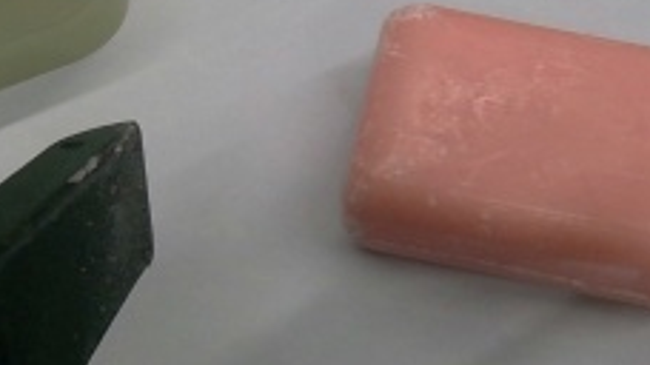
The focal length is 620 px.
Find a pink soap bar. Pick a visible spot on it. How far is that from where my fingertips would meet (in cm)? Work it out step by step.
Where the fingertips would meet: at (415, 152), depth ~ 11.2 cm
Pink soap bar: at (528, 161), depth ~ 11.8 cm
Ahead = object depth - fingertip depth = 11.8 - 11.2 = 0.6 cm
Right of the fingertips ~ 2.2 cm
Down from the fingertips ~ 0.2 cm
Total distance = sqrt(ahead**2 + right**2 + down**2) = sqrt(0.6**2 + 2.2**2 + 0.2**2) = 2.3 cm
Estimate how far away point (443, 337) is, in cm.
12.5
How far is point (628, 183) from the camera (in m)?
0.116
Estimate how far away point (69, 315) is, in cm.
7.0
